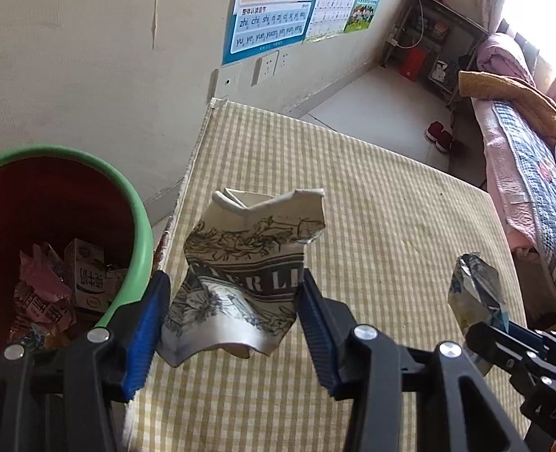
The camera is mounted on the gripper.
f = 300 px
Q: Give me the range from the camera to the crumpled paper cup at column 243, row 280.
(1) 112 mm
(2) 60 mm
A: (1) 112 mm
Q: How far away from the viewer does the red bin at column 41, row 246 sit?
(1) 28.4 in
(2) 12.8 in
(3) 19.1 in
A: (2) 12.8 in
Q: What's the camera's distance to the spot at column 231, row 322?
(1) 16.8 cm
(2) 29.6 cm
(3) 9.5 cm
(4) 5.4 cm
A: (3) 9.5 cm
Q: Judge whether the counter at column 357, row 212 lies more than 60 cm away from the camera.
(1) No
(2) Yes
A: (1) No
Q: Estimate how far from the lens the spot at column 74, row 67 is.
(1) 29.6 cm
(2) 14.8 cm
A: (1) 29.6 cm
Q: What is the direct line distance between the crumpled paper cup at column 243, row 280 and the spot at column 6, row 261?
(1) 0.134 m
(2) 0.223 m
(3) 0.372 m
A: (3) 0.372 m
